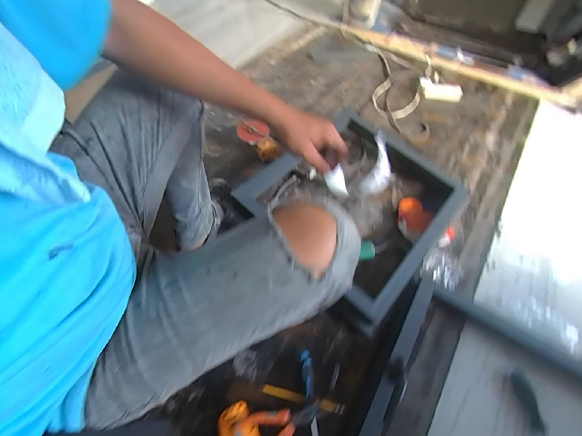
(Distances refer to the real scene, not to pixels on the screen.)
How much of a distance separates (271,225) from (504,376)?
673mm

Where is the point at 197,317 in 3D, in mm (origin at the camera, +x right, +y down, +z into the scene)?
(-98, 104, 291)

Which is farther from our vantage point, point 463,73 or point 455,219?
point 463,73

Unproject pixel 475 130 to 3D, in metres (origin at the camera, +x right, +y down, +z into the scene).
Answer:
(0.761, -0.362, 1.149)

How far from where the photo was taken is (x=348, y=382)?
61.1 cm

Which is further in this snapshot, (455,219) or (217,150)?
(217,150)

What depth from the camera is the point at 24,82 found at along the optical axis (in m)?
0.196

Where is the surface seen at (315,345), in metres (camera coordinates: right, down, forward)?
(0.056, 0.296, 0.646)

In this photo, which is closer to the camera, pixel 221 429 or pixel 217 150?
pixel 221 429

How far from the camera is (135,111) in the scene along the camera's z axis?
43.7cm

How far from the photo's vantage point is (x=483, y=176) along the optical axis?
101.9 cm

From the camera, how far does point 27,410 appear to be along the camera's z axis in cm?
24.2

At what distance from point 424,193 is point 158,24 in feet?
2.989

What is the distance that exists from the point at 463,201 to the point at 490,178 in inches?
11.19

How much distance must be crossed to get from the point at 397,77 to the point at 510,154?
1.847ft

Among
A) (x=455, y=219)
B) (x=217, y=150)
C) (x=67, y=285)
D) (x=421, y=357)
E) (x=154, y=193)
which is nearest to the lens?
(x=67, y=285)

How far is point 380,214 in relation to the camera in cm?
85.5

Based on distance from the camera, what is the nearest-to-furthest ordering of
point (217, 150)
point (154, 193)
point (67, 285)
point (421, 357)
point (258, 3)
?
point (67, 285) → point (154, 193) → point (421, 357) → point (217, 150) → point (258, 3)

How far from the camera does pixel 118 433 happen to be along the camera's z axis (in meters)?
0.321

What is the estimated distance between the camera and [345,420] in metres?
0.569

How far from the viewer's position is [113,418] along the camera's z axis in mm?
307

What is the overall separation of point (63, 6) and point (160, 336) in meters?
0.329

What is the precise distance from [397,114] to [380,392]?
98.9 cm
